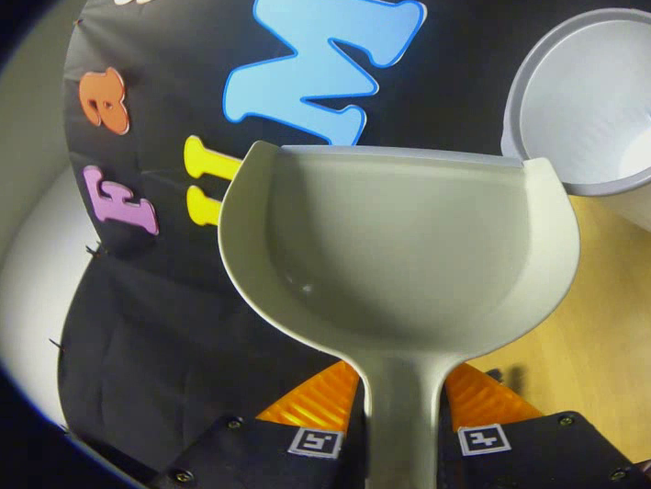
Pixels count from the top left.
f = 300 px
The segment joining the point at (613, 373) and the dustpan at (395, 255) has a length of 0.392 m.
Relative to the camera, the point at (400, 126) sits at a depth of 0.507 m.
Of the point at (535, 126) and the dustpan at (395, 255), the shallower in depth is the dustpan at (395, 255).
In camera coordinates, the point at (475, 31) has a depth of 0.337 m.
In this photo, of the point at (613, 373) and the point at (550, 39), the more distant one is the point at (613, 373).
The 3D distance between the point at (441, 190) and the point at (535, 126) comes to 0.182 m.
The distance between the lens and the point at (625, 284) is 0.239 m.
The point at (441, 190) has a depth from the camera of 0.163 m.
